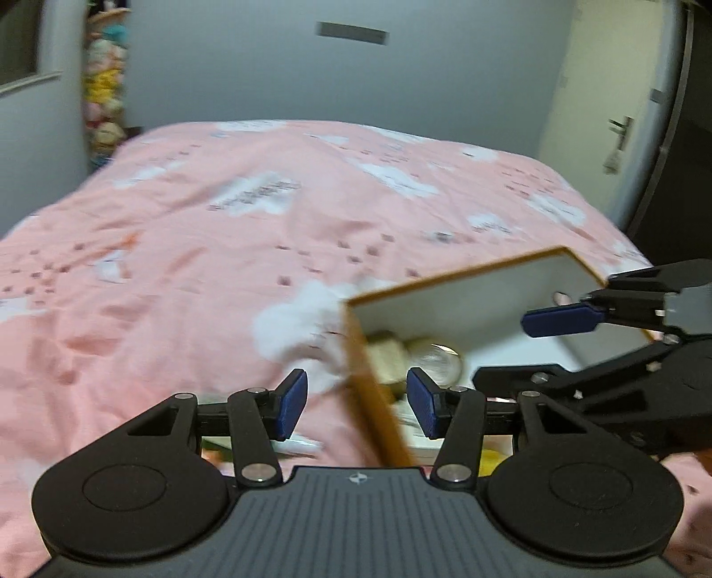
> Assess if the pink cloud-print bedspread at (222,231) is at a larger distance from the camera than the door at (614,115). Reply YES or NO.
NO.
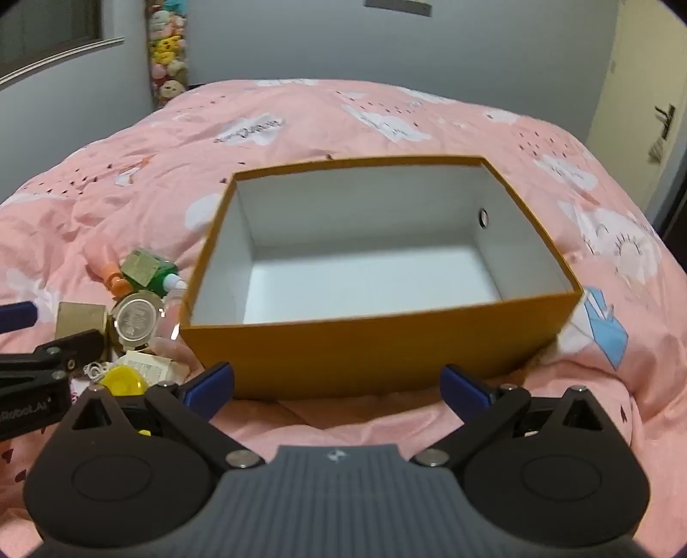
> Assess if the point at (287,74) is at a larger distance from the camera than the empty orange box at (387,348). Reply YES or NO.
YES.
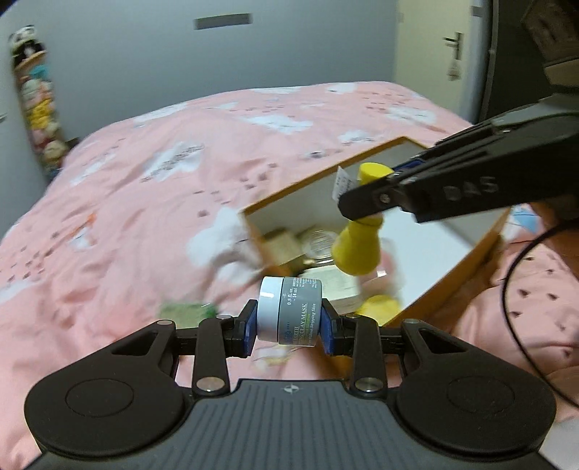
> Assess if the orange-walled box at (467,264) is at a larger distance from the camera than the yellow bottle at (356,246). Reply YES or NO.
YES.
